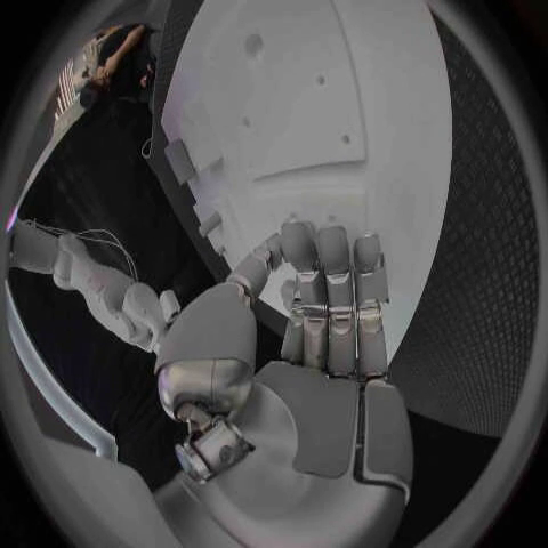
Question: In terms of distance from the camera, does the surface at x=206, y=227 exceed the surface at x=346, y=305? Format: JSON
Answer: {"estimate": true}

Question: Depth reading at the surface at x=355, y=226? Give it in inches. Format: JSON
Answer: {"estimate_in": 3.9}

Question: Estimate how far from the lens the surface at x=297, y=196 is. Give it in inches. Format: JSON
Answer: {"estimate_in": 4.6}

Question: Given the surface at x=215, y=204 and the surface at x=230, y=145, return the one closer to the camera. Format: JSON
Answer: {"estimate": "surface at x=230, y=145"}

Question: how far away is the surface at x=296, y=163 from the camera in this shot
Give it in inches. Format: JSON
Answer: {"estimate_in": 4.0}

